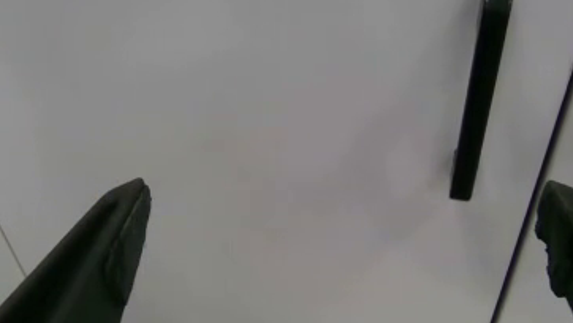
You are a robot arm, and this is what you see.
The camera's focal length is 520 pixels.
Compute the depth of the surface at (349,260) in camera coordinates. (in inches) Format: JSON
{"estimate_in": 13.1}
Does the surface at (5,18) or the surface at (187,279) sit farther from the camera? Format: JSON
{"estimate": "surface at (187,279)"}
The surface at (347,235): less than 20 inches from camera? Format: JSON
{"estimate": true}
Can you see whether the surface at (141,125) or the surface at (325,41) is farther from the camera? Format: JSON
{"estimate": "surface at (141,125)"}
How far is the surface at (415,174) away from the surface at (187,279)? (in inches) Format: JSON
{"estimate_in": 8.1}
